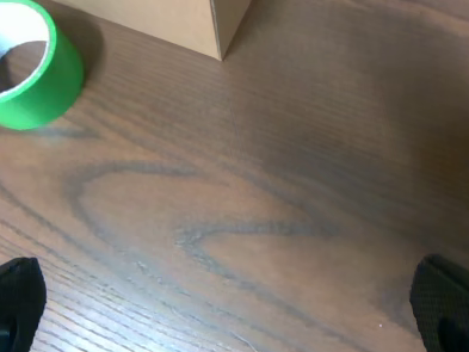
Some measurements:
the green tape roll @ column 7, row 22 offset left or right of the jaws: 17 cm to the left
Aim at the green tape roll @ column 7, row 22 image vertical direction: up
forward distance from the gripper tips along the tool axis to the green tape roll @ column 7, row 22: 24 cm
